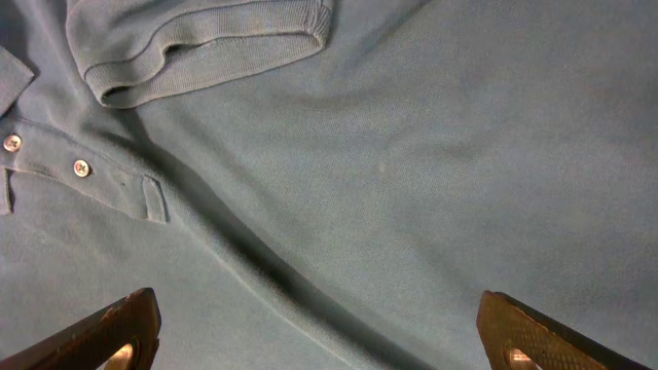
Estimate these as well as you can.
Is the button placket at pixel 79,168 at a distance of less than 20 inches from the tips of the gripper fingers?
yes
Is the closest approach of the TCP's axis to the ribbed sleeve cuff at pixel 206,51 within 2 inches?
no
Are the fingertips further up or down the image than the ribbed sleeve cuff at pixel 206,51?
down
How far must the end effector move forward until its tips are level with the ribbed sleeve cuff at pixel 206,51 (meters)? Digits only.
0.163
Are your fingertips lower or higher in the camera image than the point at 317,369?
higher
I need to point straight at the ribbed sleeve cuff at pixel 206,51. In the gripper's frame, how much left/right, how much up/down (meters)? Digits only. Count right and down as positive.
-0.080, -0.059
